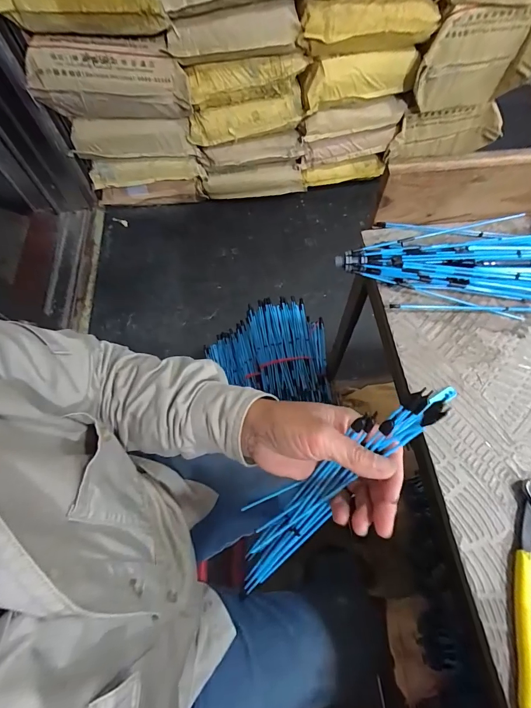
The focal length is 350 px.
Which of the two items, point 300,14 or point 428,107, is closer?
point 300,14

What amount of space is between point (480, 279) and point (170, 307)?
1074mm

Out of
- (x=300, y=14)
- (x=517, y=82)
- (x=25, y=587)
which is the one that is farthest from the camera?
(x=517, y=82)

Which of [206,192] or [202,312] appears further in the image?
[206,192]

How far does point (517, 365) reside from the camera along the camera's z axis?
38.5 cm

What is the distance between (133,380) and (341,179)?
1.41 meters

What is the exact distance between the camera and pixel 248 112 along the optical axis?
1152mm

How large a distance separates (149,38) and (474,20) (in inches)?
37.96

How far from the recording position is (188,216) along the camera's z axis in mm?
1446

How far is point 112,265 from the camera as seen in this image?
133.5 cm

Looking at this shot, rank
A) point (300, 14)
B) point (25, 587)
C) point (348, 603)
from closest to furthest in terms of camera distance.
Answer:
1. point (25, 587)
2. point (348, 603)
3. point (300, 14)

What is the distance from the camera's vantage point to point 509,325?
0.40 meters

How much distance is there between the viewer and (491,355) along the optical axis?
0.39 m

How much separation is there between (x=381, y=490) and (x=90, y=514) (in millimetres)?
199

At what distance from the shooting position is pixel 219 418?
30.3cm

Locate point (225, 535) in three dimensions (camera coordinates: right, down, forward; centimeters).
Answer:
(-5.6, 25.9, 54.5)

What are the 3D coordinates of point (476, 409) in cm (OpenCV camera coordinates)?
(22.3, 5.6, 36.8)

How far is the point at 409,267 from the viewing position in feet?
1.31

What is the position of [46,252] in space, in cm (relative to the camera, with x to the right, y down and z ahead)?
(-86.5, -41.3, 142.3)

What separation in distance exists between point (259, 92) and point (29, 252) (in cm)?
109.0

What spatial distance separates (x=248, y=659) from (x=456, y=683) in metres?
0.52

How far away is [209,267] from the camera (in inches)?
54.91

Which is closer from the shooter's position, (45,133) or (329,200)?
(45,133)
